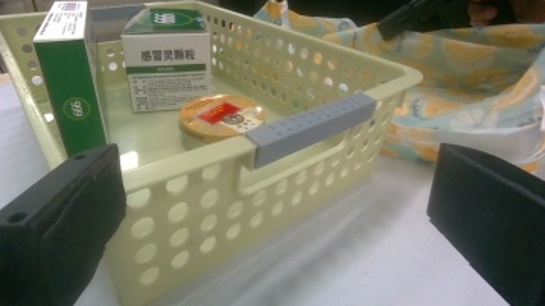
Prompt: To tow the tall green-and-white box @ (67, 73) further from the centre of the photo, which side of it should the rope be tied to, right or left?
Response: left

Prompt: Dragging a cursor across the photo from the left edge to the right edge, which would it pass first, the red-and-gold lid or the grey handle strip?
Response: the red-and-gold lid

Prompt: Where, right or left, would the squarer white-and-green medicine box @ (168, 67) be in a left-right mirrored copy of the picture?
Response: right

Prompt: Listing them right to left as the camera sees them, which should I name first, the red-and-gold lid or the grey handle strip?
Response: the grey handle strip

